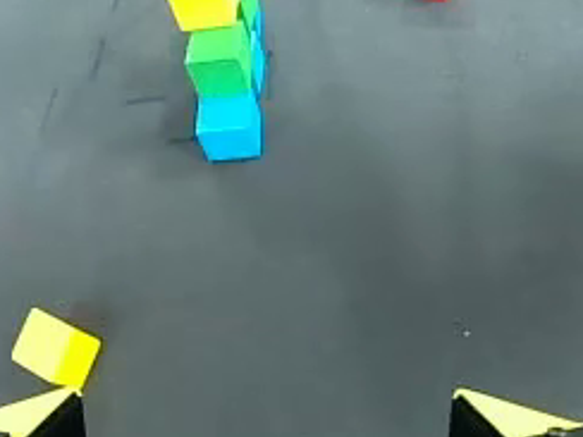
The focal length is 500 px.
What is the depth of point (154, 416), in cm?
23.6
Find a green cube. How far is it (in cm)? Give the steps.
Position in the image: (218, 60)
Opposite edges: (215, 28), (221, 95)
Size in pixels = √((221 − 215)² + (95 − 28)²) = 67 px
Physical size ≈ 3.7 cm
Depth = focal length × physical size ÷ size in pixels = 500 × 3.7 ÷ 67 = 27.6 cm
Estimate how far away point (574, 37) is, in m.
0.295
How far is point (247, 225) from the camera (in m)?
0.275
